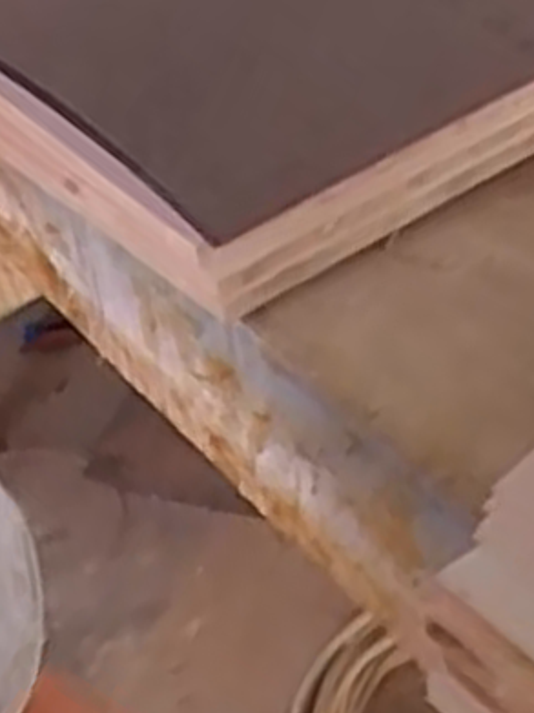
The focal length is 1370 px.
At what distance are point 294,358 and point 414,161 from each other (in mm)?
159

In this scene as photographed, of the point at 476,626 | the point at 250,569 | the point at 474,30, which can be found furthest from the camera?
the point at 250,569

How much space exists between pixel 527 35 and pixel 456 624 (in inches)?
22.60

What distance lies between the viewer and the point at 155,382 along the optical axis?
110.8 cm

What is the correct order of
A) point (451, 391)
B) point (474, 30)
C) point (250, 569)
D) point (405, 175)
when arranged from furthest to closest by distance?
point (250, 569) → point (474, 30) → point (405, 175) → point (451, 391)

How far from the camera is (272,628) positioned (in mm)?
1742

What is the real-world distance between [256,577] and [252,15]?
2.530 ft

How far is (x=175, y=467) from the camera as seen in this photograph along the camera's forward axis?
1949mm

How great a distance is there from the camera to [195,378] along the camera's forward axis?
3.347 feet

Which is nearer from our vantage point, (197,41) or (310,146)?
(310,146)

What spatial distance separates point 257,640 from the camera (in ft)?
5.758

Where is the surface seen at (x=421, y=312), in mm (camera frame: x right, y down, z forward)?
(99, -28, 878)

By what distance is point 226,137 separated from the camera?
1332mm

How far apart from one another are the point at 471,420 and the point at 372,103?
0.462m

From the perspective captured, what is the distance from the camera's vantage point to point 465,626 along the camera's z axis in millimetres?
584

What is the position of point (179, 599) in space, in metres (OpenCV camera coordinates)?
(-0.119, 0.329, 1.853)

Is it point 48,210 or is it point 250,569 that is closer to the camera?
point 48,210

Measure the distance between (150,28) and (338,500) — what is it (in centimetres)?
75.3

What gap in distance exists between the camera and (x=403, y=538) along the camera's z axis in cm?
82.6

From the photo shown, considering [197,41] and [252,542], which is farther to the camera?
[252,542]

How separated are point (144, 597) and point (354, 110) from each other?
0.907m

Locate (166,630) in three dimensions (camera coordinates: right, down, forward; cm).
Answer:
(-13.5, 36.8, 183.4)

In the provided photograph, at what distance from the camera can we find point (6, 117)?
1.066m
